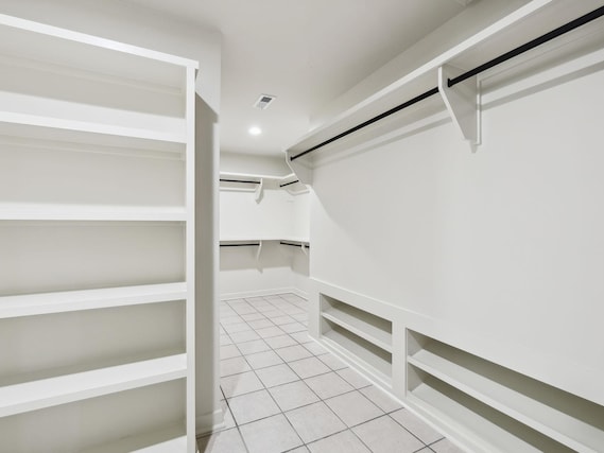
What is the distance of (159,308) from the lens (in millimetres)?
1605

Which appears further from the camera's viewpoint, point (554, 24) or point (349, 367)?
point (349, 367)

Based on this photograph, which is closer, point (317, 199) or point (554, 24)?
point (554, 24)

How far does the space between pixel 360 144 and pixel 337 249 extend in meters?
0.99

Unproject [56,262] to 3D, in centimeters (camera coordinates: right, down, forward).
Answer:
(-125, 18, 139)

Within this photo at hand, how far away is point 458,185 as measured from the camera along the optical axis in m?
1.71

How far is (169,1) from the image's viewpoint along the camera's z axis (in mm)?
1555

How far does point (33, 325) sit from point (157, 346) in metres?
0.59

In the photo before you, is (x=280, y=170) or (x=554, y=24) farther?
(x=280, y=170)

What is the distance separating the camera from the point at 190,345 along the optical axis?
1389mm

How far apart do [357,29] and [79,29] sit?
1602 mm

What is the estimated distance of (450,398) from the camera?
6.30 ft

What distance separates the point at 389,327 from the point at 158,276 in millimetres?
1891

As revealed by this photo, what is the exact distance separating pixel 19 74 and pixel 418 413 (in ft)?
9.71

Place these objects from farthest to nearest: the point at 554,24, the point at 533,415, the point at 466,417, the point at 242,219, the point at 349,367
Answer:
the point at 242,219
the point at 349,367
the point at 466,417
the point at 533,415
the point at 554,24

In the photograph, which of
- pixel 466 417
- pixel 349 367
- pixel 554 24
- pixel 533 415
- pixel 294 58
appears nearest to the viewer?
pixel 554 24

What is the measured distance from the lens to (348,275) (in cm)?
261

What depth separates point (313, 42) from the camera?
6.46 ft

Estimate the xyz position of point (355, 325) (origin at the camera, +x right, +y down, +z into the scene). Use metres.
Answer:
(0.48, 0.90, 2.61)

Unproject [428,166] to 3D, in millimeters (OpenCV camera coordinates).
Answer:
(815, -393, 1884)

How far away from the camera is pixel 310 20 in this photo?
176 centimetres

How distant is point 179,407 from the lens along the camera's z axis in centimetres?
163

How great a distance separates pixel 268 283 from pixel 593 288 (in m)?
4.46
